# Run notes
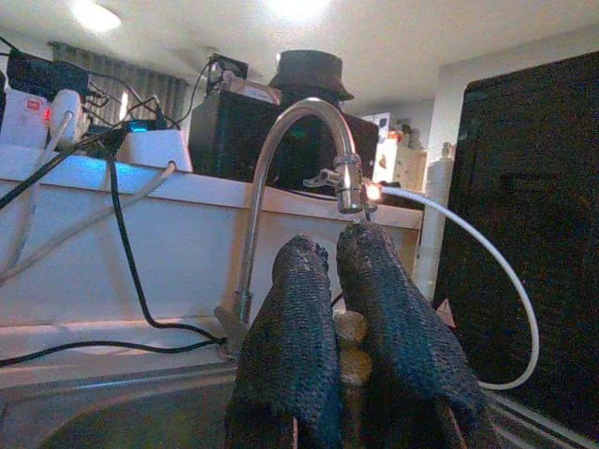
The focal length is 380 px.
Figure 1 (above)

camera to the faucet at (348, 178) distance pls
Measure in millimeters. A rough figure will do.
346
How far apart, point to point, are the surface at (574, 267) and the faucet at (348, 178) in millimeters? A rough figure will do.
319
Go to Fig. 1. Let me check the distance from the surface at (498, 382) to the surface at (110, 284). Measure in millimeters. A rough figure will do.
527
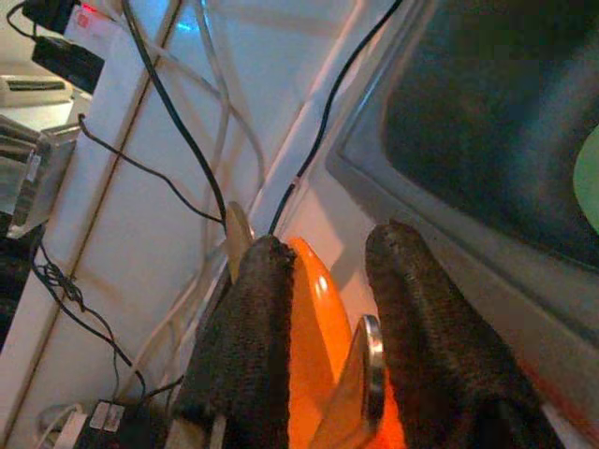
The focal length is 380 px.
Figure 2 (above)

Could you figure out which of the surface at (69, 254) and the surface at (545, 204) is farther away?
surface at (69, 254)
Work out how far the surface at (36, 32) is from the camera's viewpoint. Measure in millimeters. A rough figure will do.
429
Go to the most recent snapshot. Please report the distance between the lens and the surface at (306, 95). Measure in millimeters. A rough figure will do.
438
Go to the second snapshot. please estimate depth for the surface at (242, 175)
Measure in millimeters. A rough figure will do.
460
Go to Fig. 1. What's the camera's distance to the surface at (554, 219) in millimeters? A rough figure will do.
474
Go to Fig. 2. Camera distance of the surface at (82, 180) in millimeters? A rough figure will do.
411
